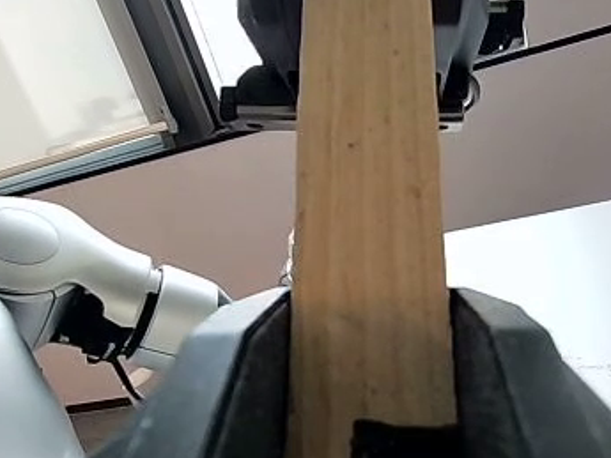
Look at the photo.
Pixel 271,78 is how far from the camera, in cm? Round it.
About 22 centimeters
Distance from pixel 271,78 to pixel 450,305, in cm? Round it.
About 15 centimeters
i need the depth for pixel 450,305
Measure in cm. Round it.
About 9 centimeters
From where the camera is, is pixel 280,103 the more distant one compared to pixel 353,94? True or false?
True
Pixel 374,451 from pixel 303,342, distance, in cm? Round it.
About 2 centimeters
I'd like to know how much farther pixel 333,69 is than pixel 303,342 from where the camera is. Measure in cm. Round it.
About 3 centimeters
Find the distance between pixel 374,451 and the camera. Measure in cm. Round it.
About 9 centimeters
